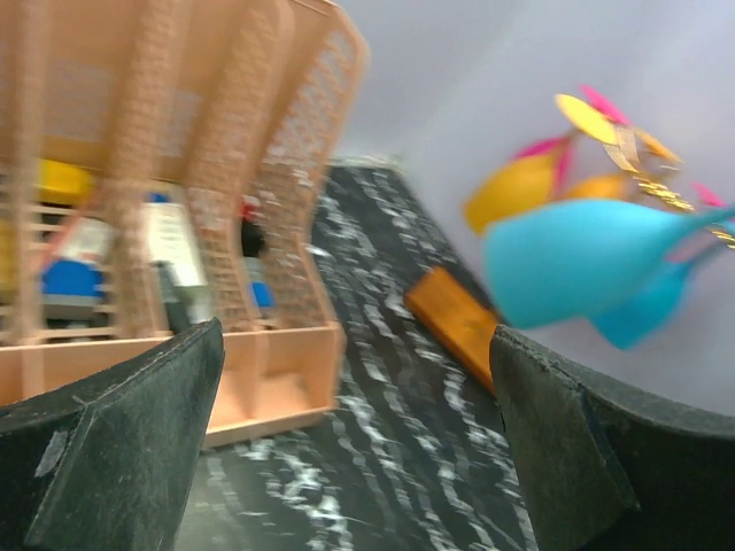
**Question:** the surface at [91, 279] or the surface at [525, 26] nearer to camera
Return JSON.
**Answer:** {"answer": "surface at [91, 279]"}

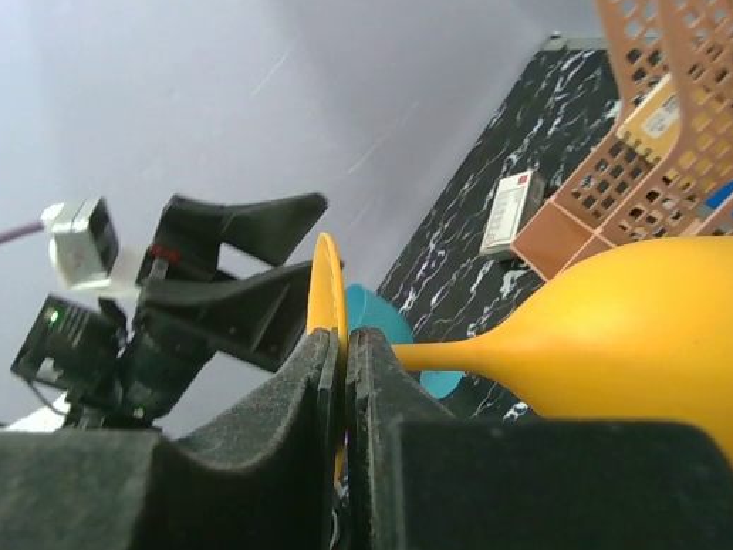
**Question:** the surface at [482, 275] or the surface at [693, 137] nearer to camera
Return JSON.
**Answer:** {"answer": "surface at [693, 137]"}

